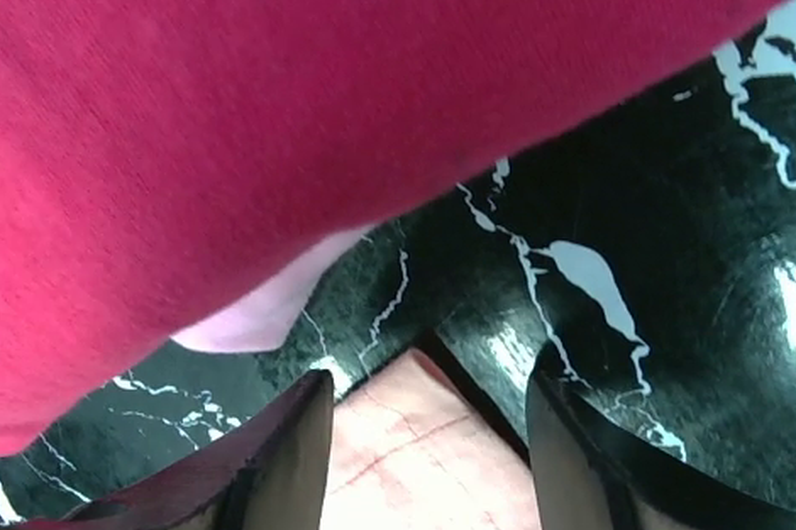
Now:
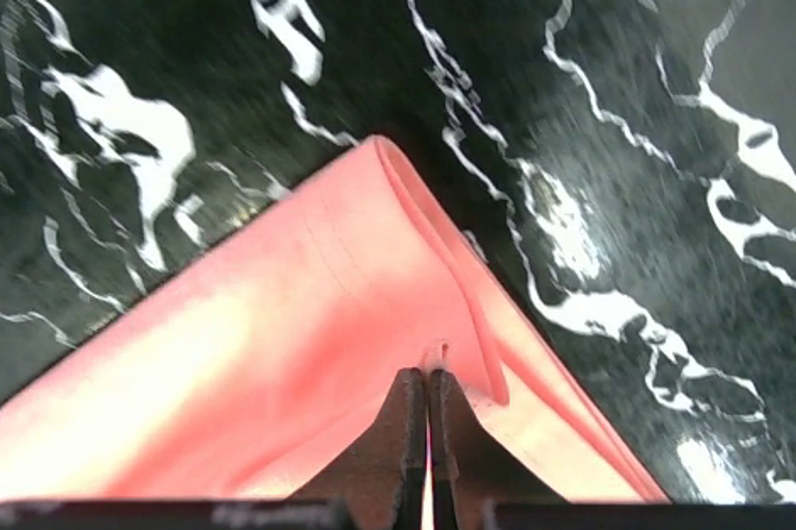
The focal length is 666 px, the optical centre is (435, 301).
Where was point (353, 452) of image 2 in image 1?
on the gripper
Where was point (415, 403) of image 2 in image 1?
on the gripper
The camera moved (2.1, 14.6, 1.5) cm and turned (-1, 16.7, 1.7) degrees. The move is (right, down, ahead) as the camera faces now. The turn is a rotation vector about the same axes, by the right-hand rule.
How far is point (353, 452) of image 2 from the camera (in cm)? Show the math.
Match in image 1: it moves with the camera, so can't triangulate
Depth ≈ 9.7 cm
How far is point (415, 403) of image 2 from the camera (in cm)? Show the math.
Match in image 1: it moves with the camera, so can't triangulate
Depth ≈ 12.2 cm
